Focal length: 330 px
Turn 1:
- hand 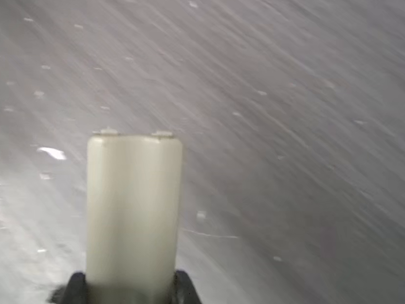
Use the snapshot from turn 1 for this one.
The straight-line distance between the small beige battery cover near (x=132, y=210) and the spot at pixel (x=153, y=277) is 1.9 cm.
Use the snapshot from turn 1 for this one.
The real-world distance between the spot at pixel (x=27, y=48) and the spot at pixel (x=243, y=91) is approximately 14.4 cm.
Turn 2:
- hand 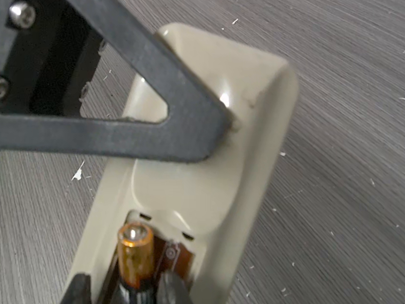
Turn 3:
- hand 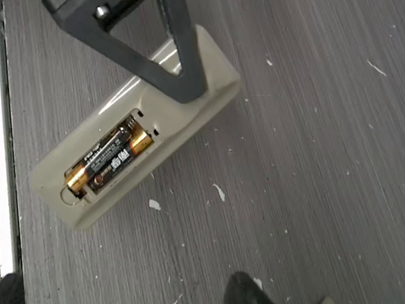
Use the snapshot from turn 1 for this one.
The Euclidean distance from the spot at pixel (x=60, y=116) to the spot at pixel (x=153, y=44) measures 7.4 cm.
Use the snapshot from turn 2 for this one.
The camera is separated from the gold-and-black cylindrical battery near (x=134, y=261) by 8.7 cm.
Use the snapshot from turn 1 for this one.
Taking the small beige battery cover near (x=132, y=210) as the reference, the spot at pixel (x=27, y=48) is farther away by 11.0 cm.
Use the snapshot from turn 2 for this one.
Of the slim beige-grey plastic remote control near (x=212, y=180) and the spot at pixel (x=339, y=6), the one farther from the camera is the spot at pixel (x=339, y=6).
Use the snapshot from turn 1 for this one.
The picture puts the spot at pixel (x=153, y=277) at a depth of 9.1 cm.
